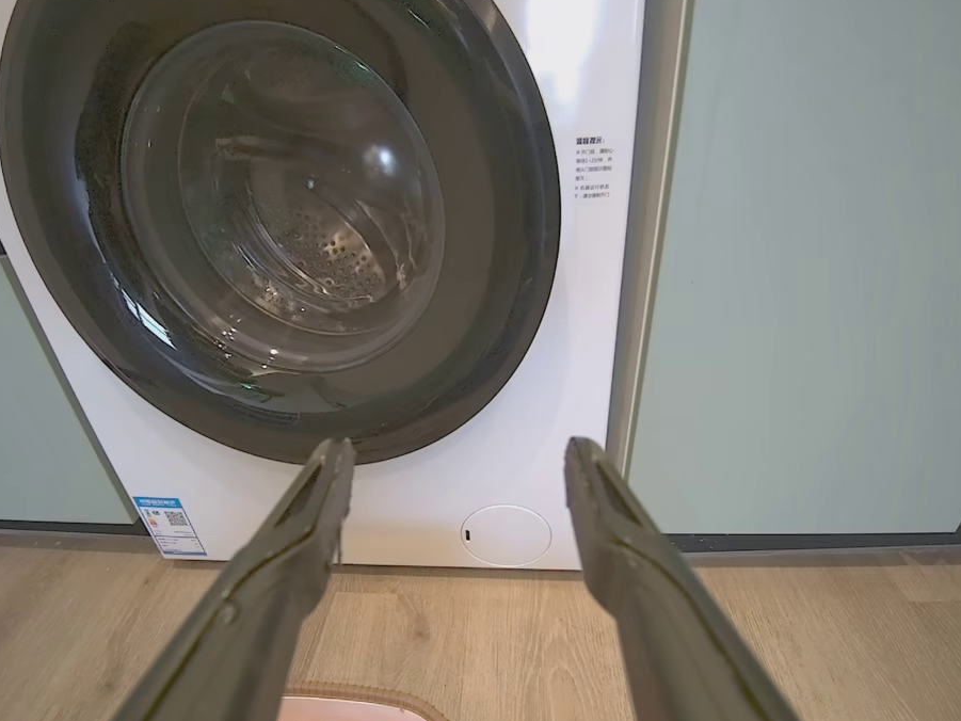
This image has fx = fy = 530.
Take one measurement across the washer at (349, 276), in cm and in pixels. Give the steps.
Physical size ≈ 60.2 cm
Edge pixels: (17, 276), (620, 276)
Apparent size = 620 - 17 = 603 px
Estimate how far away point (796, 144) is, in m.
0.434
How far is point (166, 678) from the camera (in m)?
0.060
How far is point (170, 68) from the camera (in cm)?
42.8
